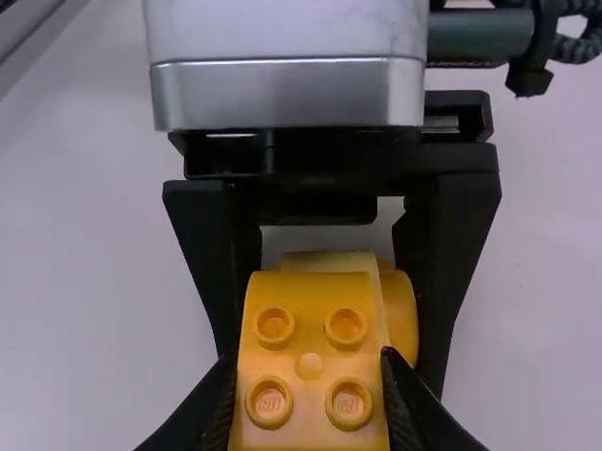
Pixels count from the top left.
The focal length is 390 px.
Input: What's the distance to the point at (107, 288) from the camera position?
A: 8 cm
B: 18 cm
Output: B
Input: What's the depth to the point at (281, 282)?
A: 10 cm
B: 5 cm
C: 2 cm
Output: A
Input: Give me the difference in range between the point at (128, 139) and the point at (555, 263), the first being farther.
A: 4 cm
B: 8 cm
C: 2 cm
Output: B
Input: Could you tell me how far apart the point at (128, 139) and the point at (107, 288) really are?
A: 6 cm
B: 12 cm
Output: B
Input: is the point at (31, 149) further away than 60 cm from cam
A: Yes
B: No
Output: B
